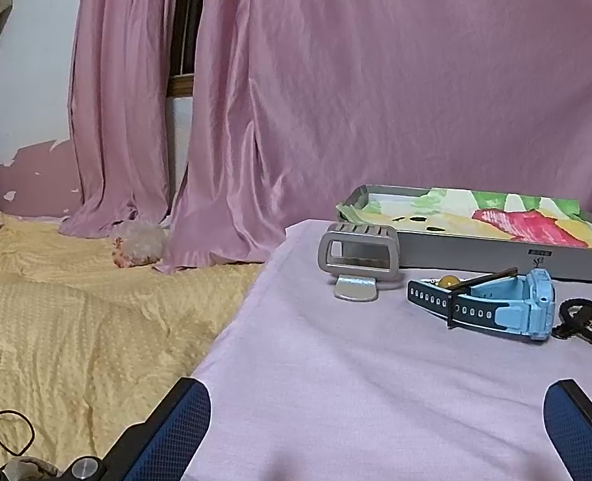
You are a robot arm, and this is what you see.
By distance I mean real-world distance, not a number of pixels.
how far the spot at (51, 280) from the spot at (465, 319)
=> 49.1 in
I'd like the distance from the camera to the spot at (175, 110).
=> 55.5 in
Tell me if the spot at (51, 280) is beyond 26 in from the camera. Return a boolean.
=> True
